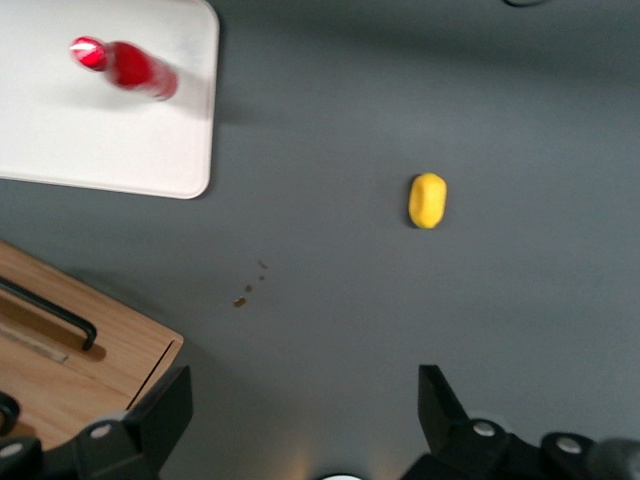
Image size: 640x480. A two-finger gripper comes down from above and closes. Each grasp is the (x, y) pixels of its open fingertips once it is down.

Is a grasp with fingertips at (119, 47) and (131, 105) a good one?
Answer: No

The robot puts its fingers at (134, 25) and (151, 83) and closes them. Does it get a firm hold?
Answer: No

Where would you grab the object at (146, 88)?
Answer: [[90, 23], [121, 93]]

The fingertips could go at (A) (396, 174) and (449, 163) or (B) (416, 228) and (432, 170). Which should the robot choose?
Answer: B

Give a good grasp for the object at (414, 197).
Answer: [[403, 194], [446, 204]]

